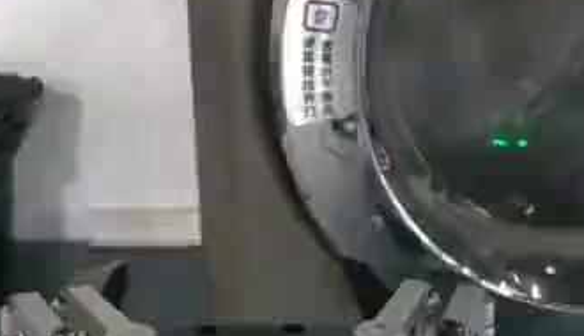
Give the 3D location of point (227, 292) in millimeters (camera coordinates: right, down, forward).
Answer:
(-65, 121, 574)

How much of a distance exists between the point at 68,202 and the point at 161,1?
523 mm

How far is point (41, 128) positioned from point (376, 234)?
1.000m

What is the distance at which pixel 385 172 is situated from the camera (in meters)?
0.469

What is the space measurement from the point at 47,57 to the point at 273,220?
0.879 meters

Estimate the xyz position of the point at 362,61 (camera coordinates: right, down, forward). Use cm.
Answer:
(4.9, -7.9, 43.4)

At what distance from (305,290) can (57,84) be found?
88.7cm

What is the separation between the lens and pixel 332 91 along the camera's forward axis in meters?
0.434

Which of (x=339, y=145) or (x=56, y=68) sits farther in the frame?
(x=56, y=68)

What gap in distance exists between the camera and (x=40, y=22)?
1163mm

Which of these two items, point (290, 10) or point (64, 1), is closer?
point (290, 10)

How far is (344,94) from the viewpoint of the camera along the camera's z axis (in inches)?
17.18

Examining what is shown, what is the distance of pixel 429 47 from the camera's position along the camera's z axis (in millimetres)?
499

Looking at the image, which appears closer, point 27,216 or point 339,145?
point 339,145

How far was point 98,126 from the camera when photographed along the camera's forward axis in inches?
49.39

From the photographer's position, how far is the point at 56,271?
4.036 ft

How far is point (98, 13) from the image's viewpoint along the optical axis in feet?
3.814

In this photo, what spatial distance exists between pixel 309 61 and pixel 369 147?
0.082 meters

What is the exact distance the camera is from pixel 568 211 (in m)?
0.570

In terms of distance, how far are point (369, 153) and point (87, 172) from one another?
99.2cm

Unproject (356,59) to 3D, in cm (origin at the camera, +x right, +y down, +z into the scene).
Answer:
(4.5, -7.9, 43.0)
